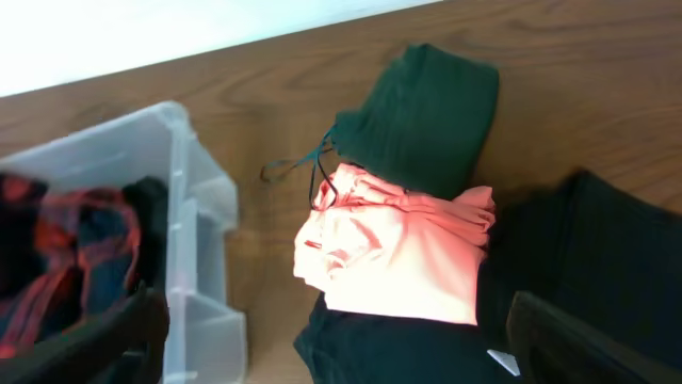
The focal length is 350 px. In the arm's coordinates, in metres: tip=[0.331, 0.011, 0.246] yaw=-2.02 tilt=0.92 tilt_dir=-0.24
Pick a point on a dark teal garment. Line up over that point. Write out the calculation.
Dark teal garment: pixel (412, 134)
Going straight down, the gripper lands at: (408, 347)
Offset right in the image ≈ 0.022 m
Offset up in the image ≈ 0.195 m
Image right, in the arm's axes = (cos(yaw), sin(yaw)) = (cos(-2.02), sin(-2.02)) = (-0.434, -0.901)
Image up, in the arm's axes = (-sin(yaw), cos(yaw)) = (0.901, -0.434)
Move = offset right × image right + offset up × image up = 0.022 × (-0.434, -0.901) + 0.195 × (0.901, -0.434) = (0.166, -0.104) m
Target = tip + move = (0.331, 0.011) + (0.166, -0.104) = (0.497, -0.093) m
Distance to move = √(0.166² + (-0.104)²) = 0.196 m
Lined up to begin with (within 0.02 m)? 0.196 ≥ 0.02, so no
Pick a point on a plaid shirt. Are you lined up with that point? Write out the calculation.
Plaid shirt: pixel (69, 234)
Going straight down, the gripper lands at: (408, 347)
Offset right in the image ≈ -0.324 m
Offset up in the image ≈ 0.101 m
Image right, in the arm's axes = (cos(yaw), sin(yaw)) = (cos(-2.02), sin(-2.02)) = (-0.434, -0.901)
Image up, in the arm's axes = (-sin(yaw), cos(yaw)) = (0.901, -0.434)
Move = offset right × image right + offset up × image up = -0.324 × (-0.434, -0.901) + 0.101 × (0.901, -0.434) = (0.232, 0.248) m
Target = tip + move = (0.331, 0.011) + (0.232, 0.248) = (0.563, 0.259) m
Distance to move = √(0.232² + 0.248²) = 0.340 m
Lined up (within 0.02 m)? 0.340 ≥ 0.02, so no
